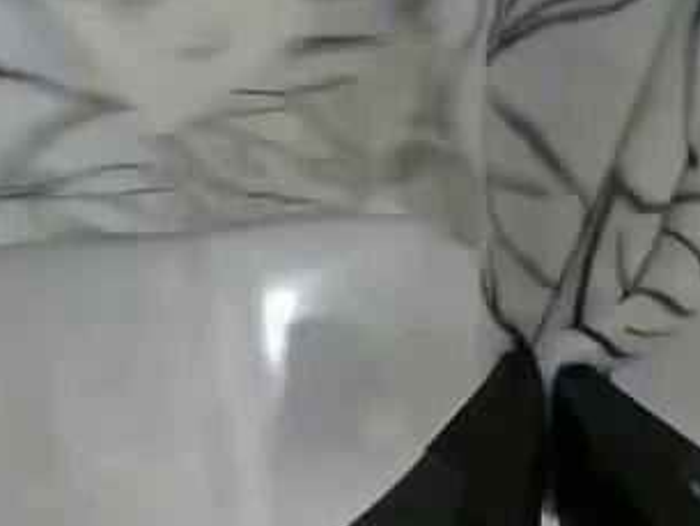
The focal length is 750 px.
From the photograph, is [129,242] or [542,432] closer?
[542,432]

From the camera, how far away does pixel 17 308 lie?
206mm

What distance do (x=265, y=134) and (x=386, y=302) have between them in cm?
5.0

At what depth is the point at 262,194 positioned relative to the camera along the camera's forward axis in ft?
0.611

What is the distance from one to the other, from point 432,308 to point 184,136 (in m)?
0.073

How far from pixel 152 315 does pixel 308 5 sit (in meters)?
0.086

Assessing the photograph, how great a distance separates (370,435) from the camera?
0.193 m

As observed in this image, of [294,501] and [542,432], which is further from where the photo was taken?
[294,501]

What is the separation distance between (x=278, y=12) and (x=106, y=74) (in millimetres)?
44

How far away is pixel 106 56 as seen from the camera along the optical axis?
0.618ft

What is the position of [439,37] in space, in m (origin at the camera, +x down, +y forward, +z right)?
(-0.052, 0.172, 0.021)

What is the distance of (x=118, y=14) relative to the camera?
7.39 inches

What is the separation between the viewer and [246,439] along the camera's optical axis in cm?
19.6

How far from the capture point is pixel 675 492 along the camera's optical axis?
0.204 feet

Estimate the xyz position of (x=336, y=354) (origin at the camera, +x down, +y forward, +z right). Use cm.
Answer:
(2.3, 18.9, -0.3)

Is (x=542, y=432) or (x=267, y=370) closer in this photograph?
(x=542, y=432)

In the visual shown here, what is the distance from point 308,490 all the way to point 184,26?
11.9 centimetres

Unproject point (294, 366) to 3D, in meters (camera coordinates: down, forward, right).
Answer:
(0.026, 0.192, -0.013)

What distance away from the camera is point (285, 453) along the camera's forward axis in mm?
196

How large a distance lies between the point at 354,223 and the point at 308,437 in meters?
0.056

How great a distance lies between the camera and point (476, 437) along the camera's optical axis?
7.8 centimetres
